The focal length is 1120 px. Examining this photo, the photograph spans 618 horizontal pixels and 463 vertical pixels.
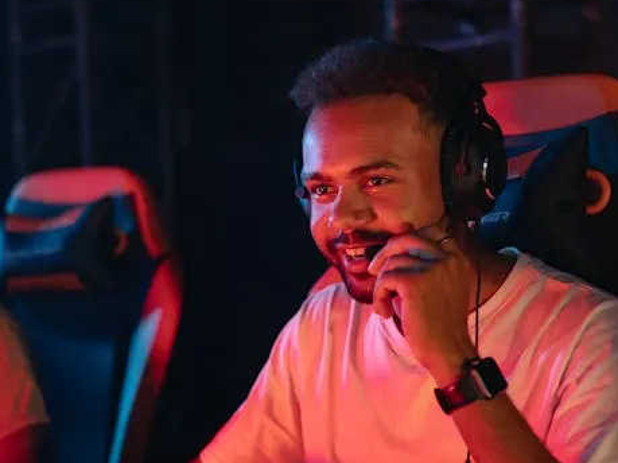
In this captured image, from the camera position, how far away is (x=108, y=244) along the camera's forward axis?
1806mm

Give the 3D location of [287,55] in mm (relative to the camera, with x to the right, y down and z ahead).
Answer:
(-82, -658, 4193)

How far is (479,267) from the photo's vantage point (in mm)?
1287

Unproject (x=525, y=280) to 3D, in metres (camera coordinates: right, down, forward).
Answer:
(0.24, 0.06, 1.27)

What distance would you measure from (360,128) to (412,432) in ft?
1.15

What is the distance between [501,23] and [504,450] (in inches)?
121

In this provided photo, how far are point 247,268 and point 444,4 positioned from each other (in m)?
1.57

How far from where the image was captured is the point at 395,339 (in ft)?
4.34

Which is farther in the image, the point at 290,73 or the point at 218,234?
the point at 290,73

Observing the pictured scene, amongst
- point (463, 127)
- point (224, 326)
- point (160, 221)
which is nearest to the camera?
point (463, 127)

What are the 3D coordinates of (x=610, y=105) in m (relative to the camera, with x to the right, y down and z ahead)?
(0.34, -0.14, 1.30)

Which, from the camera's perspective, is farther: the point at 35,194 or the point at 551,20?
the point at 551,20

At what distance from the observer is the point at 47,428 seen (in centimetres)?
177

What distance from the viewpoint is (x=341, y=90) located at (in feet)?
4.27

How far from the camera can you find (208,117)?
14.2 feet

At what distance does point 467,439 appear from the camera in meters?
1.05

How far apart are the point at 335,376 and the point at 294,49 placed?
2954 millimetres

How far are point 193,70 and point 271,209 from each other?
208cm

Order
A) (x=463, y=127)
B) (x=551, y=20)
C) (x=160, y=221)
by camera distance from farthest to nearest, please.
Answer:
(x=551, y=20), (x=160, y=221), (x=463, y=127)

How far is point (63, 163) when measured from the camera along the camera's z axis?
4146mm

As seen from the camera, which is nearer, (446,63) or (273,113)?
(446,63)

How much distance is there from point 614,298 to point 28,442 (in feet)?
3.16

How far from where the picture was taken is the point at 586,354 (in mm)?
1173
